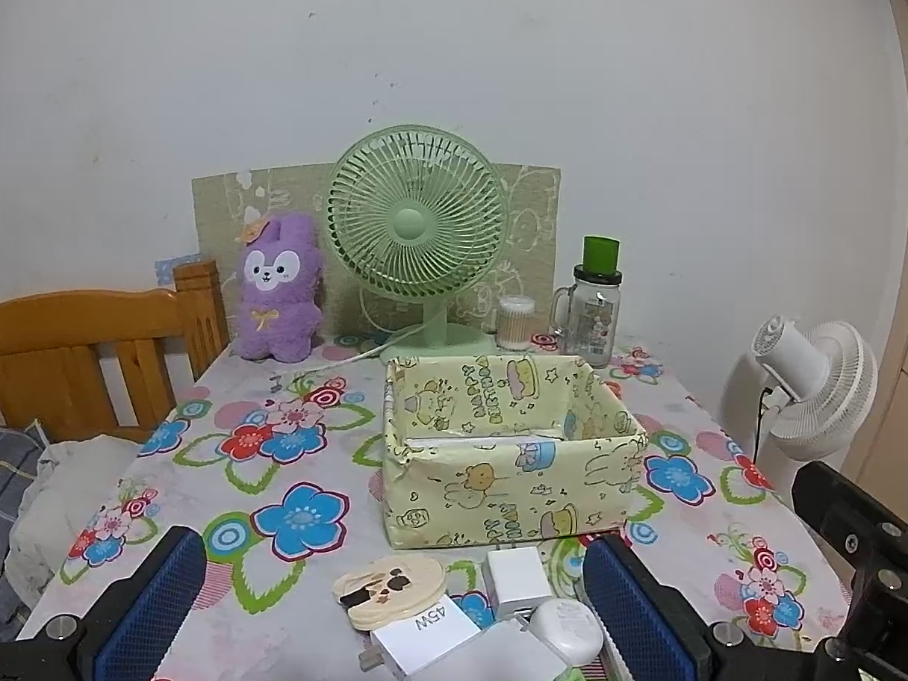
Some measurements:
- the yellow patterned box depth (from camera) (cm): 29.8
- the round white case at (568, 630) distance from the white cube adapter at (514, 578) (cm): 5.8
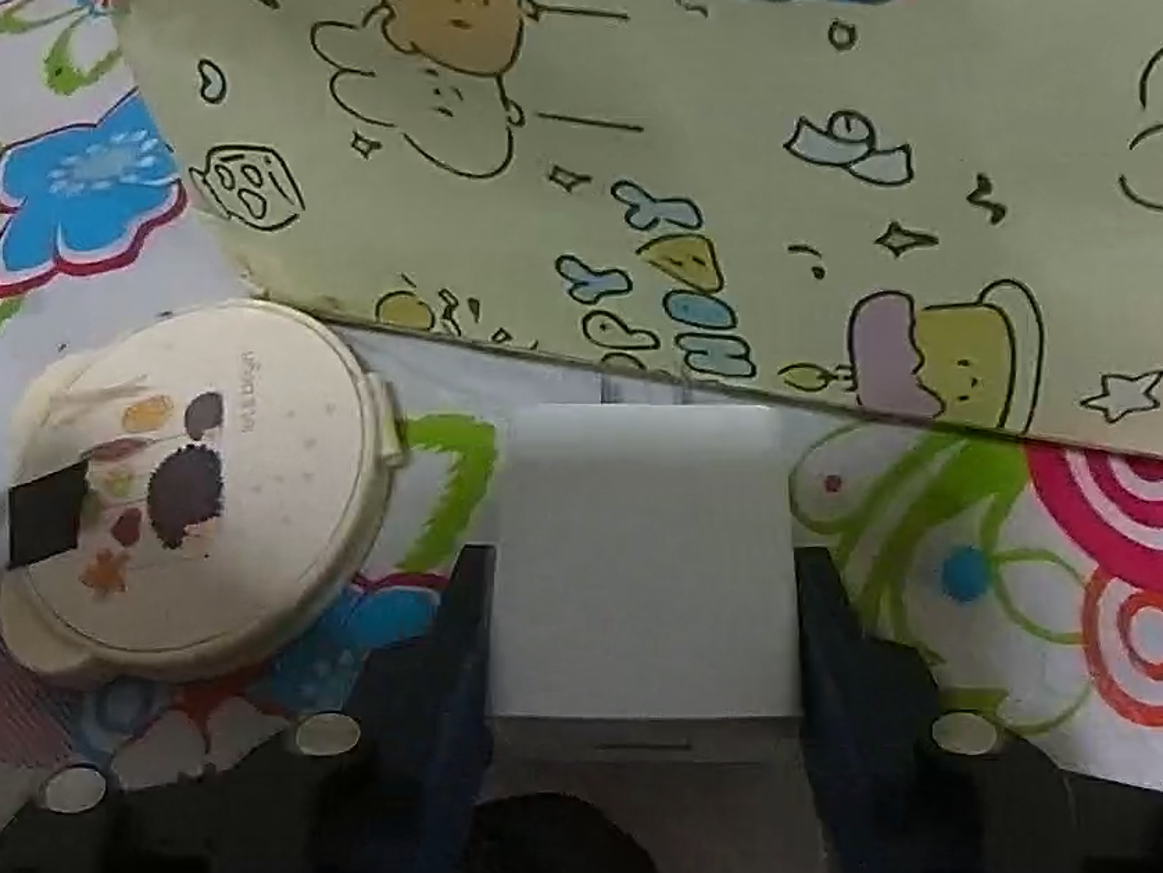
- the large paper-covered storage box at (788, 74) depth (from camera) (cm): 9.1
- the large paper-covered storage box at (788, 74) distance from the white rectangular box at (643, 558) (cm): 6.1
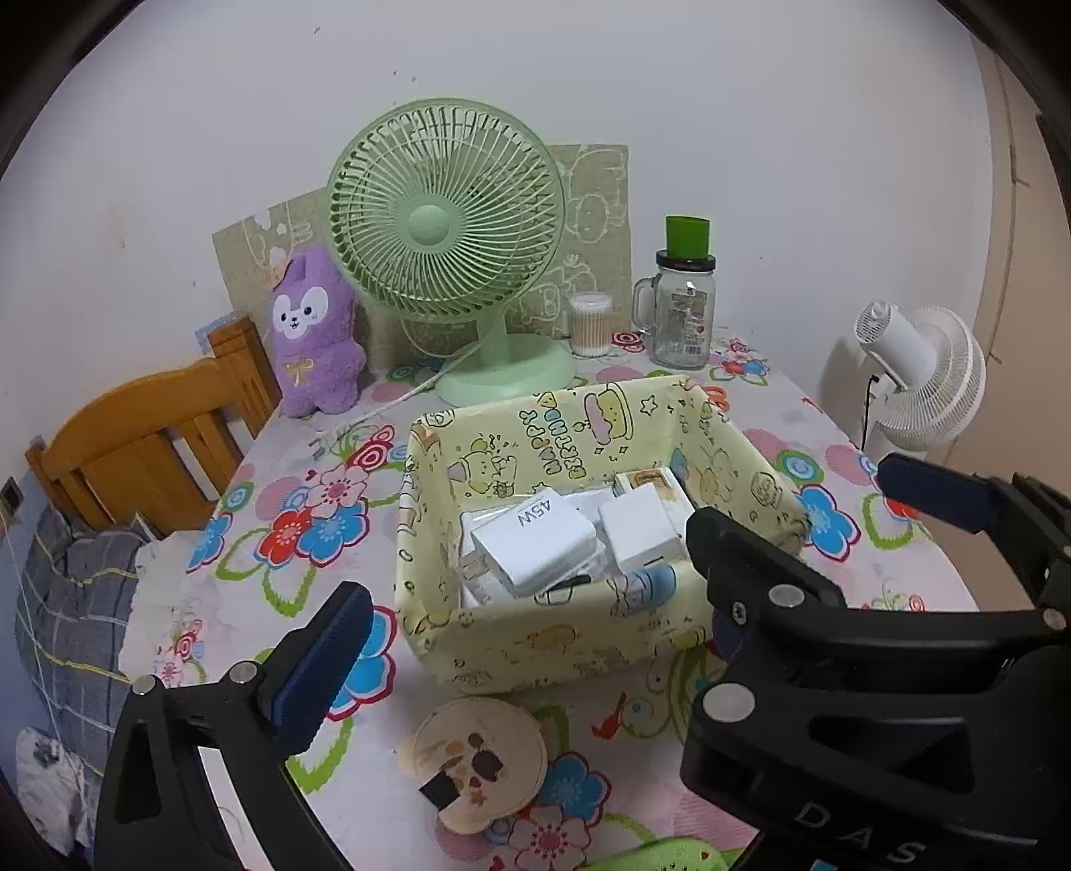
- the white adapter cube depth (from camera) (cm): 23.4
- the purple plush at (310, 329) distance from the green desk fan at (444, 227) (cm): 25.2
